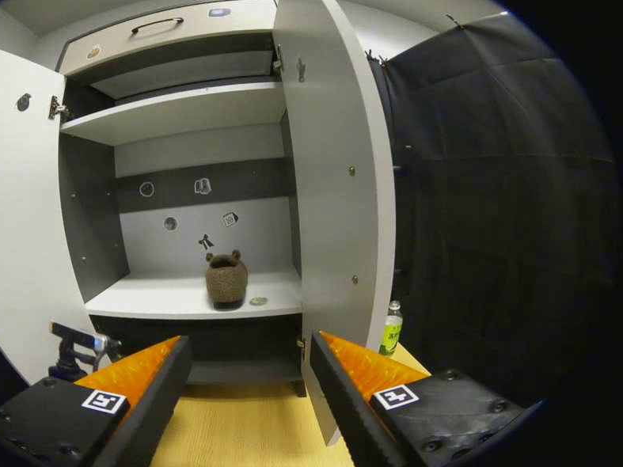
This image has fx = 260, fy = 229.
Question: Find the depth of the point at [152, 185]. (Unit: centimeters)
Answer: around 59.8 cm

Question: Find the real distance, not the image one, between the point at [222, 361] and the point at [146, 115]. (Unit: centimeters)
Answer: around 64.6 cm

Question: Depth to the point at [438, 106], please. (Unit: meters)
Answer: around 0.841 m

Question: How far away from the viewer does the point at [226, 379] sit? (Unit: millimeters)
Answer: around 435 mm

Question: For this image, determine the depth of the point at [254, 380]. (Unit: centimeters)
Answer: around 44.2 cm

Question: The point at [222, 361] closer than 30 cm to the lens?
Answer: nope

